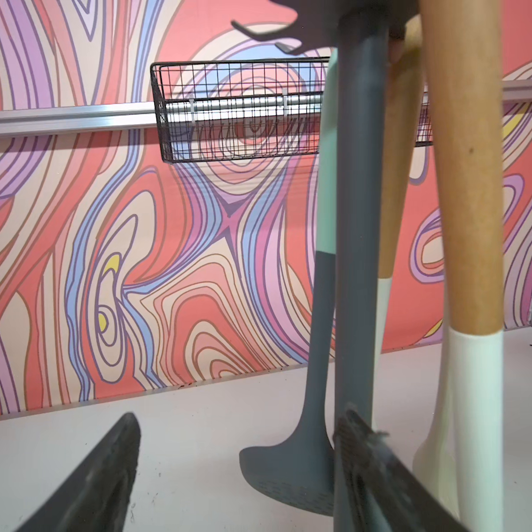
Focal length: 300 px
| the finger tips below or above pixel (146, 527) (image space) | above |
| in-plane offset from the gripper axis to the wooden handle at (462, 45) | 6.3 centimetres to the right, 10.1 centimetres up |
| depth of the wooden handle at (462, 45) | 8.4 centimetres |
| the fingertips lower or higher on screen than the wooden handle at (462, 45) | lower |
